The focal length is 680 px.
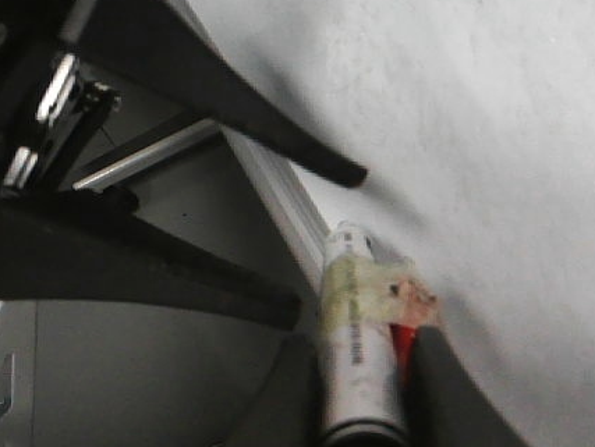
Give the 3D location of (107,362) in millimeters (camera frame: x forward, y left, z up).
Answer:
(1284, 340, -251)

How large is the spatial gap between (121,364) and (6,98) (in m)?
1.184

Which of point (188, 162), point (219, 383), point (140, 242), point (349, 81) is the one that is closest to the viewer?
point (140, 242)

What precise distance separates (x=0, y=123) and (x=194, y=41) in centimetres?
4.6

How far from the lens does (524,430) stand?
0.206m

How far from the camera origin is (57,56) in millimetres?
163

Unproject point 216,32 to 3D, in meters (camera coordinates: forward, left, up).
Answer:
(0.316, 0.037, 0.088)

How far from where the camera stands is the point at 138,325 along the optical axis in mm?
1303

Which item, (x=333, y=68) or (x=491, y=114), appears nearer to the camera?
(x=491, y=114)

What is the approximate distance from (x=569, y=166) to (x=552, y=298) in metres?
0.039

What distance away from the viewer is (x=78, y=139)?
18.2cm

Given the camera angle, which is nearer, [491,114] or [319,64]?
[491,114]

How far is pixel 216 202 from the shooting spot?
4.334ft

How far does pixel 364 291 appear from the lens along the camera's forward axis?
13.6cm

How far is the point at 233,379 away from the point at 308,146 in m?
1.103

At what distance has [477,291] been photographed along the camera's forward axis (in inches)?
8.41

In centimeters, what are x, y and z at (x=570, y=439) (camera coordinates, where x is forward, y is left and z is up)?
(19.4, -7.8, -6.2)

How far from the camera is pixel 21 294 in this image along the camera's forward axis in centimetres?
15.3

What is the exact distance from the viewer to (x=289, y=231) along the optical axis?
27.7cm

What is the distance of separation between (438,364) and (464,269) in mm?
125

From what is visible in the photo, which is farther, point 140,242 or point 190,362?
point 190,362

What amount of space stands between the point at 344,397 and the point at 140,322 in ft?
4.105

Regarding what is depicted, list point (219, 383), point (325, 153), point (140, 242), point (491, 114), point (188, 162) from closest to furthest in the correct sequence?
point (140, 242) < point (325, 153) < point (491, 114) < point (219, 383) < point (188, 162)
